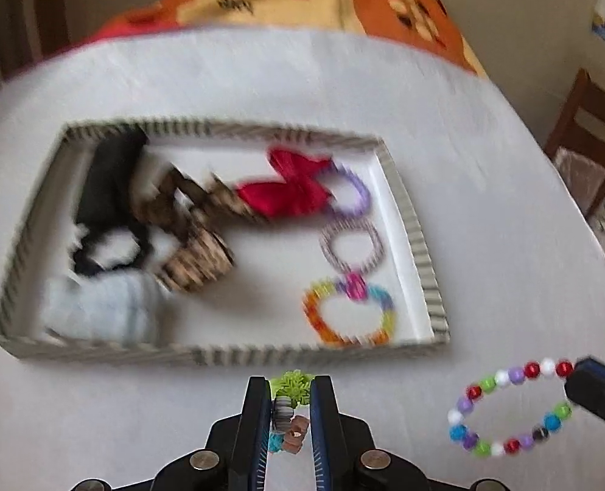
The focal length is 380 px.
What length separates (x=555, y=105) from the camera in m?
0.910

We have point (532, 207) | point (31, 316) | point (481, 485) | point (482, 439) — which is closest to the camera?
point (481, 485)

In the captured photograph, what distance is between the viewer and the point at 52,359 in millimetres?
214

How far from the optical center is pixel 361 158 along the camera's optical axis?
1.307 ft

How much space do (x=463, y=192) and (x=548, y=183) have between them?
0.716ft

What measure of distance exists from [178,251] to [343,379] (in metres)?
0.150

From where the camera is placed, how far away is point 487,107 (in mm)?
528

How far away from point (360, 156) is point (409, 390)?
0.807 feet

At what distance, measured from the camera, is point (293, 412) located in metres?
0.121

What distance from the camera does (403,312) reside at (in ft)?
0.994

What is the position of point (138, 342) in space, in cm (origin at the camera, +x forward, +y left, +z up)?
(21.4, 10.3, -5.9)

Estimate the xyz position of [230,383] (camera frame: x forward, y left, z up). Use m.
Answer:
(0.239, 0.049, -0.093)

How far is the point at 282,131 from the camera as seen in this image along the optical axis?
36.4cm

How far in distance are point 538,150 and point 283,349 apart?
0.574 meters

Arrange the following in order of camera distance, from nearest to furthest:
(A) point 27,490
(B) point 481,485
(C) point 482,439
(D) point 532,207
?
(B) point 481,485
(A) point 27,490
(C) point 482,439
(D) point 532,207

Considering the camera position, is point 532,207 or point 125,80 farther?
point 532,207

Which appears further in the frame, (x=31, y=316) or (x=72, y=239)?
(x=72, y=239)

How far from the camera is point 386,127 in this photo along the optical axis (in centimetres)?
45.0

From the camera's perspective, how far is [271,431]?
0.119 meters

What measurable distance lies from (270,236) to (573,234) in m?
0.453

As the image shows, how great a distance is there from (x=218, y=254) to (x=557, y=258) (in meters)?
0.427

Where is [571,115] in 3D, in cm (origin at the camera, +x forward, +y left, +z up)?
(77.0, -71.2, 37.2)

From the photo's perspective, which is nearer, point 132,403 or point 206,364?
point 132,403
